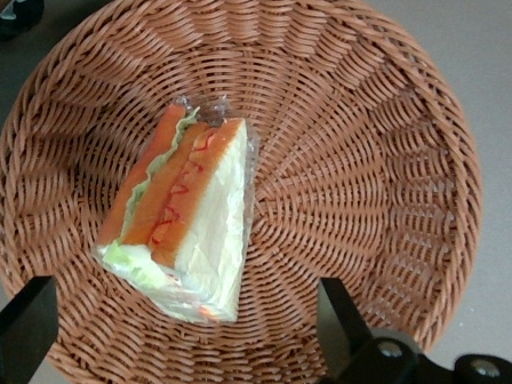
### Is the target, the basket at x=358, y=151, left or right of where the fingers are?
right

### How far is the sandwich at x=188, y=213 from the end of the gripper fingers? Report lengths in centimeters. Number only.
4.4

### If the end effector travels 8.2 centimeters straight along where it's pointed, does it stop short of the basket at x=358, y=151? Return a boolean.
True

